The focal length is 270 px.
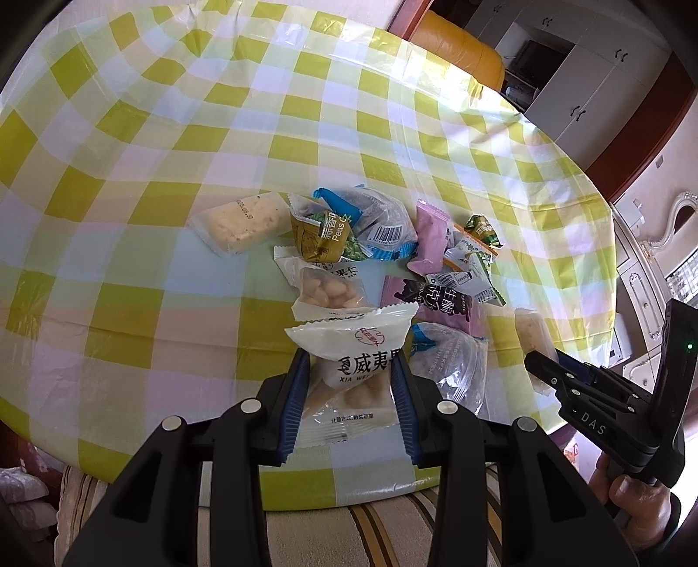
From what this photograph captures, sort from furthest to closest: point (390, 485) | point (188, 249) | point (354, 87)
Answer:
point (354, 87) > point (188, 249) > point (390, 485)

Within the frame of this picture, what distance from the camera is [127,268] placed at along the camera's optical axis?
146 mm

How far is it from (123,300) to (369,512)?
0.213 m

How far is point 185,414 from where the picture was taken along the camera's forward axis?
4.80 inches

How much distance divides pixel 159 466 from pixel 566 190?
62.8 cm

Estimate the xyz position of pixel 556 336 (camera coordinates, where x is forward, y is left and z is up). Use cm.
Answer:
(28.8, -28.7, -6.5)

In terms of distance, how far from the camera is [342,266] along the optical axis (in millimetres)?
196

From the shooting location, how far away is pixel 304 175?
256 millimetres

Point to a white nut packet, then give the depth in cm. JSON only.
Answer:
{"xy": [356, 371], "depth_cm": 11.1}

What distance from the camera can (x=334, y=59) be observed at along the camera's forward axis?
33.7 centimetres

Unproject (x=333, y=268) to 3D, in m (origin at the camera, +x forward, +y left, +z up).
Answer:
(0.191, 0.011, 0.015)

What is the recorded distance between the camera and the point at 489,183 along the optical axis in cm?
39.8

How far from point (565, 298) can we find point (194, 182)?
538 mm

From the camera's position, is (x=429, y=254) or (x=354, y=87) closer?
(x=429, y=254)

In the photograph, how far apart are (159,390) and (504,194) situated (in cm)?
52.9

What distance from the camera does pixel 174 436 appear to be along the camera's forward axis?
5.7cm

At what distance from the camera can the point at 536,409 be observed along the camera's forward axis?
8.42 inches

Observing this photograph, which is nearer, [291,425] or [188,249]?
[291,425]
